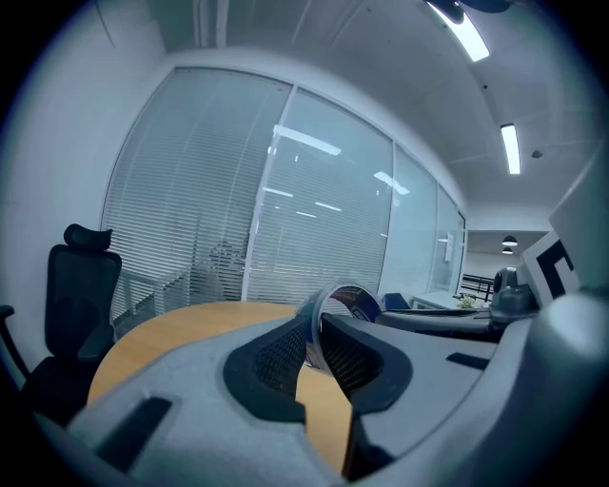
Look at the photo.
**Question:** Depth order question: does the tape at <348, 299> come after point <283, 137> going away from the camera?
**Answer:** no

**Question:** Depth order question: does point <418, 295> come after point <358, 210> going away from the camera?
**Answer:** yes

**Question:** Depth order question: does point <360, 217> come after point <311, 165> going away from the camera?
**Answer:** yes

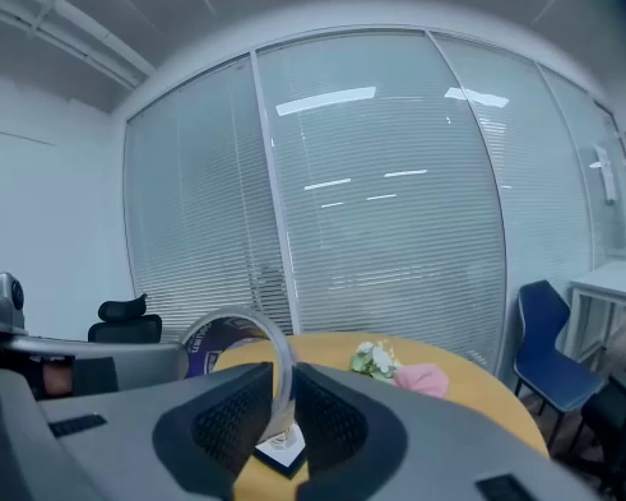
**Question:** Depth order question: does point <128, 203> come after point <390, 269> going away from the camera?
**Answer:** yes

